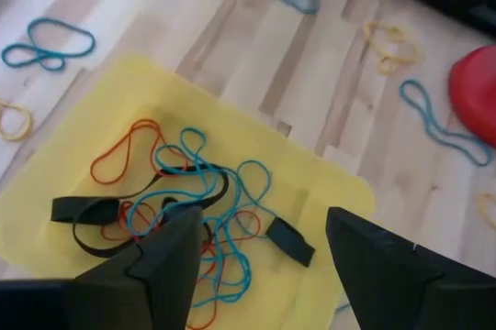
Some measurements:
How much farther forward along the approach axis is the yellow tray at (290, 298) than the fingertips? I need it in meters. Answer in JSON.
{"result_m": 0.124}
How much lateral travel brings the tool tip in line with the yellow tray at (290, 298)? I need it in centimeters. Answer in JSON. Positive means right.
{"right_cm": 3.8}
